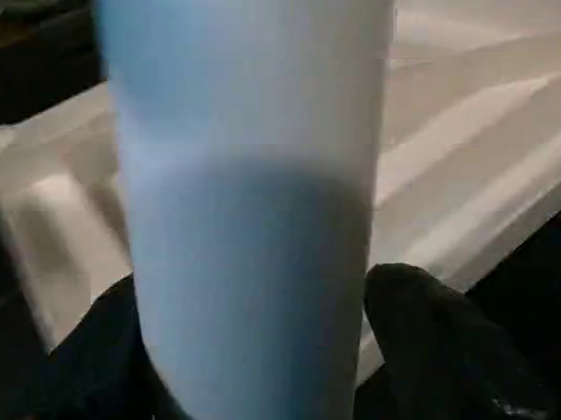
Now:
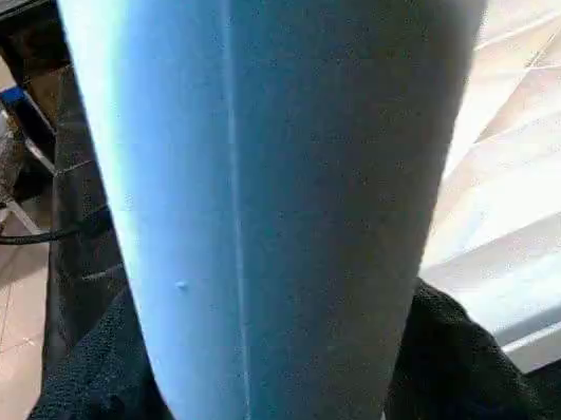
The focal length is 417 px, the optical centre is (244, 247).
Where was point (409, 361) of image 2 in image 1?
on the gripper
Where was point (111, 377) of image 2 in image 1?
on the gripper
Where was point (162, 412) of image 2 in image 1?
on the gripper
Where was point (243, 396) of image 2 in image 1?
moved
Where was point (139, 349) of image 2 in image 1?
on the gripper
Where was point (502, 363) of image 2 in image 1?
on the gripper
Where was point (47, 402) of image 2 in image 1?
on the gripper
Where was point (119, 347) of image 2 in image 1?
on the gripper
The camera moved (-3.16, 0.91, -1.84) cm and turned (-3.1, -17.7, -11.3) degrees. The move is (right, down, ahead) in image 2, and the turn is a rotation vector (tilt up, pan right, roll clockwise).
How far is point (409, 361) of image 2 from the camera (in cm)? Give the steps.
Match in image 1: it moves with the camera, so can't triangulate
Depth by eye ≈ 7.5 cm
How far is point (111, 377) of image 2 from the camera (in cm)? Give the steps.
Match in image 1: it moves with the camera, so can't triangulate
Depth by eye ≈ 6.5 cm
